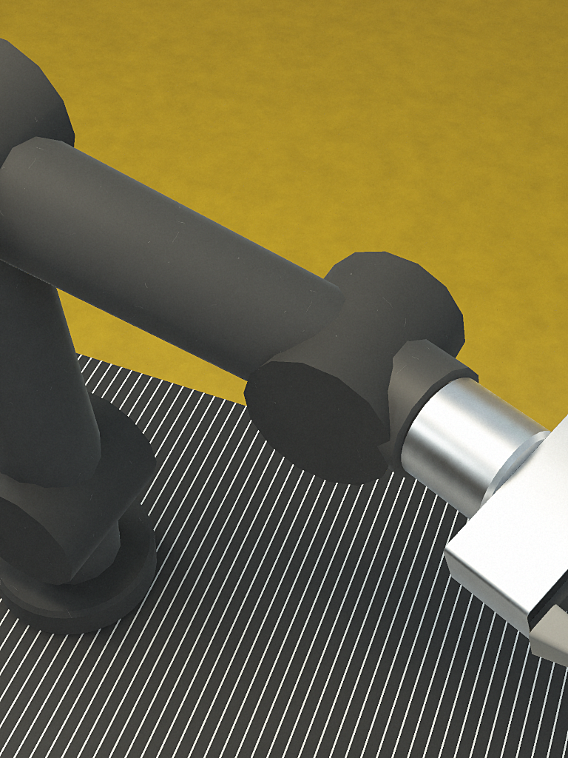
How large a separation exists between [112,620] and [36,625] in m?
0.062

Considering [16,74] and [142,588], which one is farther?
[142,588]

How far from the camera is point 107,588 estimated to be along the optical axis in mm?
905

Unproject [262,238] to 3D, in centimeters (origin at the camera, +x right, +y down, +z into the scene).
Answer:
(-4.9, -31.3, 246.0)

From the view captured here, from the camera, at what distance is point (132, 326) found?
2.270 m

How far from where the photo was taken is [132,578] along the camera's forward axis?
2.990 ft

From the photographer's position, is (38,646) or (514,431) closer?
(514,431)

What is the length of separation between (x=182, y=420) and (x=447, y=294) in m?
0.419

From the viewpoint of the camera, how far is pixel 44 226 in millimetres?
632

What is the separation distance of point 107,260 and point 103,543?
32.1cm

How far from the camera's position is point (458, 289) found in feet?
7.780

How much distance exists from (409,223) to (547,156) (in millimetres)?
444

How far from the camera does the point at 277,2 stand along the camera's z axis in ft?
10.234

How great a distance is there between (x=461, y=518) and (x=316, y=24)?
232.7cm

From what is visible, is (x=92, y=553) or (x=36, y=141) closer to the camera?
(x=36, y=141)

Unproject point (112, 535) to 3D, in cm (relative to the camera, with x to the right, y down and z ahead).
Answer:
(-14.0, 12.8, 90.1)

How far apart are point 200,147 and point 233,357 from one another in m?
2.074

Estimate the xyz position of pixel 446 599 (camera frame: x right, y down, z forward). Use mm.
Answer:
(140, 190, 947)

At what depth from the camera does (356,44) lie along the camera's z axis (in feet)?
9.808

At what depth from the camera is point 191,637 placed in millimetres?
916

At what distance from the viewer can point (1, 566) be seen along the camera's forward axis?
915 millimetres
